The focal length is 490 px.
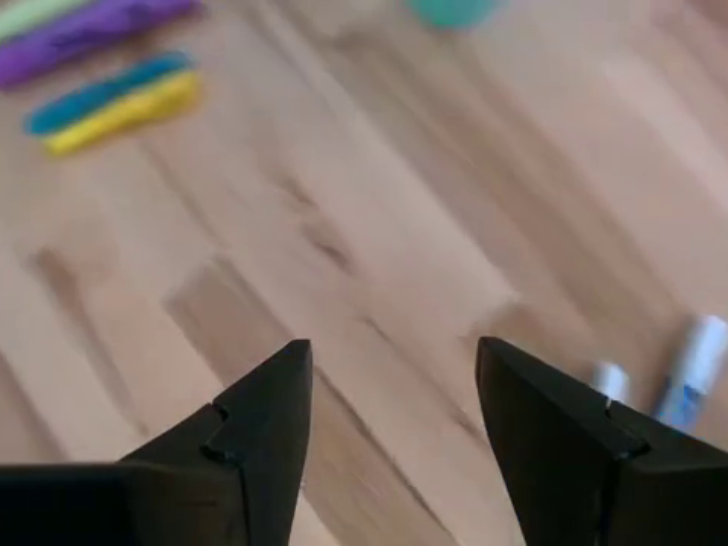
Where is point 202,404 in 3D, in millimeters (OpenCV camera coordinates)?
(-77, 63, 232)

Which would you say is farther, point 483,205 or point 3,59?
point 3,59

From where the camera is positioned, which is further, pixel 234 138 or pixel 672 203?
pixel 234 138

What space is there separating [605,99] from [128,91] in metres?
0.219

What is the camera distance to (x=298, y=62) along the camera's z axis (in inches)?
9.07

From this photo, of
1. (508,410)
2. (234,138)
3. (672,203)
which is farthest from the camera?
(234,138)

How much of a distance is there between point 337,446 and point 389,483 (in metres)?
0.028

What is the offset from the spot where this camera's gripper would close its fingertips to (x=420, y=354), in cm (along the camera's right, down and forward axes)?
(1.7, 1.7, 10.9)

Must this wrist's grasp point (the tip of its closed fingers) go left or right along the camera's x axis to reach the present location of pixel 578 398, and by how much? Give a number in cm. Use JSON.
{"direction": "right", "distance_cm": 2.5}

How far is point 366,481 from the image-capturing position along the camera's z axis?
0.722ft

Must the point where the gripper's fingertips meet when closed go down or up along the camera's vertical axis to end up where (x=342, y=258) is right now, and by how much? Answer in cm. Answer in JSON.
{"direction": "up", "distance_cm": 2.5}

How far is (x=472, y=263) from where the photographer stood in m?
0.216

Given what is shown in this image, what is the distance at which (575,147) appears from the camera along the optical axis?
0.693 feet

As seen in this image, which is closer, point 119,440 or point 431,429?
point 431,429

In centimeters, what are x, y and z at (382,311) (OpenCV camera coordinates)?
(0.8, 1.7, 22.1)

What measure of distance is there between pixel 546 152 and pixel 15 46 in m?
0.258

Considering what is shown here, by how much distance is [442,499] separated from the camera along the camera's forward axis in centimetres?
21.5

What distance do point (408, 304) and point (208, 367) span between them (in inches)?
3.92

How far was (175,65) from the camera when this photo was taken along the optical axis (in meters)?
0.234

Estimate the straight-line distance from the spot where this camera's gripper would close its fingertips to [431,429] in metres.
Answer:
0.120

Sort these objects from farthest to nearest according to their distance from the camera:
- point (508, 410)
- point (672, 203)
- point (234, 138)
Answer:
point (234, 138), point (672, 203), point (508, 410)

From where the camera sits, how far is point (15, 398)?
246 mm

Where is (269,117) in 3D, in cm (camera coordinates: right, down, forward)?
(-4.5, -7.4, 23.1)

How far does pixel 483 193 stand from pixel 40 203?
221mm

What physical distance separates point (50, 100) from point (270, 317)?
0.163 meters

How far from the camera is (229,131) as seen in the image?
0.234 meters

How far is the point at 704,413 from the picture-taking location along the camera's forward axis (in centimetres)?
20.1
